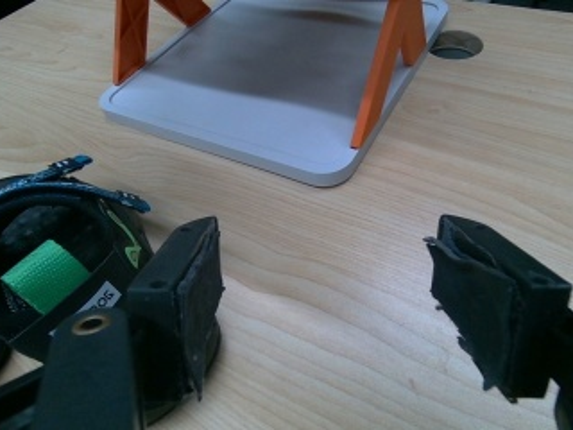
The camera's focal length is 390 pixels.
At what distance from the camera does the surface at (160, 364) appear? 7.1 cm
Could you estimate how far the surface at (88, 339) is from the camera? 6.1 cm
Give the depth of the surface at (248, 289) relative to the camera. 22.5 cm
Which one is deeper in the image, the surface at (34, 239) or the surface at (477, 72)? the surface at (477, 72)
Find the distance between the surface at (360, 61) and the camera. 33.3 cm
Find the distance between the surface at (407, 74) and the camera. 31.2 cm
